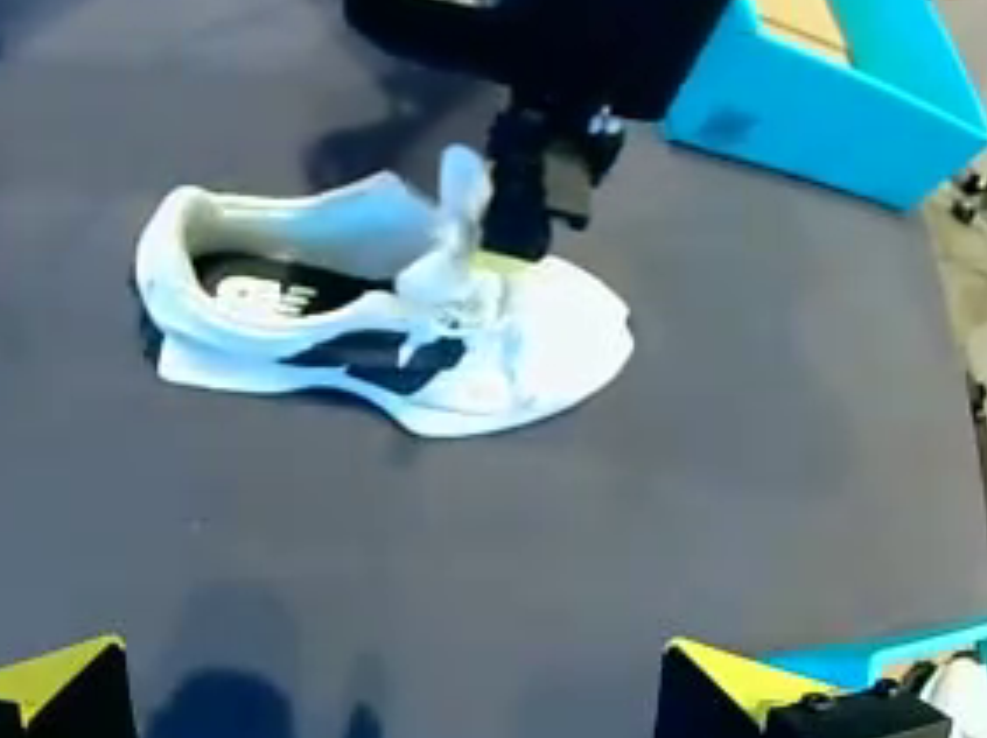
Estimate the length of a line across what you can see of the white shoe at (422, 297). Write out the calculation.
Physical span ≈ 24.6 cm
Edges: (163, 337), (585, 273)
Apparent span = √((585 − 163)² + (337 − 273)²) = 427 px
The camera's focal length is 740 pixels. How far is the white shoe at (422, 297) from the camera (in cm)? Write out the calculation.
Depth = focal length × physical span ÷ apparent span = 740 × 24.6 ÷ 427 = 42.6 cm
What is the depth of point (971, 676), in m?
0.387
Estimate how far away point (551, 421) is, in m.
0.461
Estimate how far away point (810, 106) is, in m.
0.493
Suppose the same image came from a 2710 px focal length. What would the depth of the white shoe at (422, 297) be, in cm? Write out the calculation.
Depth = focal length × physical span ÷ apparent span = 2710 × 24.6 ÷ 427 = 156.1 cm
